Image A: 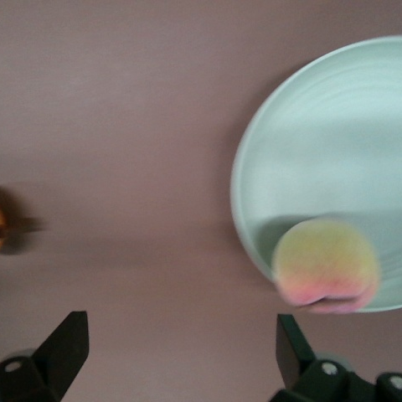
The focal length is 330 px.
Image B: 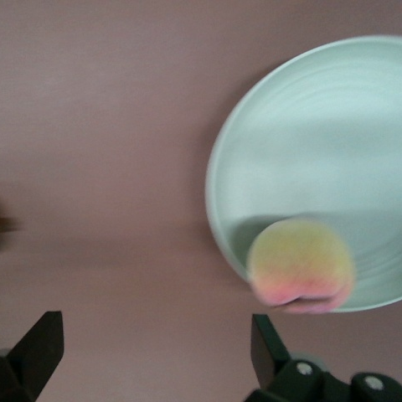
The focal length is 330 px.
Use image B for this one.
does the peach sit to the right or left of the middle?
right

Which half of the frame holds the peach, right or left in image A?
right

